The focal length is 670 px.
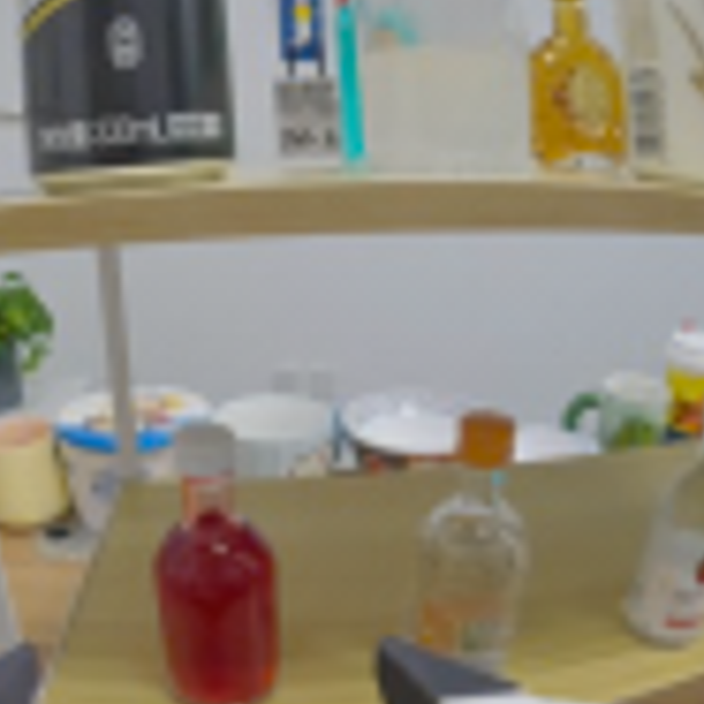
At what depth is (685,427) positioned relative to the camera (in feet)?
2.30

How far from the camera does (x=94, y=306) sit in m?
1.94

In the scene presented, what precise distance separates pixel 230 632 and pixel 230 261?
1.84m

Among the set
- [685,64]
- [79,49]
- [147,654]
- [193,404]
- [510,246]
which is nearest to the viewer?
[79,49]

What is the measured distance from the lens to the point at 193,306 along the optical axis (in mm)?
1986

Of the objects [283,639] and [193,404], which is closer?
[283,639]

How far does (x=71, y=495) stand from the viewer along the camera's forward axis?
1.906ft

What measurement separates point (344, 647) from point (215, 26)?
0.703ft

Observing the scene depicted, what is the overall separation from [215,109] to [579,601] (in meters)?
0.24

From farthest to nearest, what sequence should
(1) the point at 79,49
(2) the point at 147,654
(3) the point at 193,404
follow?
(3) the point at 193,404, (2) the point at 147,654, (1) the point at 79,49

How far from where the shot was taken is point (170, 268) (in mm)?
1944

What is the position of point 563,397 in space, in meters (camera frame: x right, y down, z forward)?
(0.759, 0.159, 2.258)

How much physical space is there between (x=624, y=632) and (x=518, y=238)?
194.7 cm

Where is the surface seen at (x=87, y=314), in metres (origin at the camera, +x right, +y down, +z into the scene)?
(-0.817, -0.118, 1.940)

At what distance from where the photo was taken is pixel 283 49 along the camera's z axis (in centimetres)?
179.2

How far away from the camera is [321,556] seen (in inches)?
11.70

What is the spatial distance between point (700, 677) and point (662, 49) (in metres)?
0.22

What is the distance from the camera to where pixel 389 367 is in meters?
2.13

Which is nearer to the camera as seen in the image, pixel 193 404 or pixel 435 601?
pixel 435 601

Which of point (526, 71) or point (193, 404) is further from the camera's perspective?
point (193, 404)

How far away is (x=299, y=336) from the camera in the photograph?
81.15 inches

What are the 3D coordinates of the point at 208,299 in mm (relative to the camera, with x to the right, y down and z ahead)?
(-435, -162, 1988)

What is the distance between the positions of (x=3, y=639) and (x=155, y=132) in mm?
144
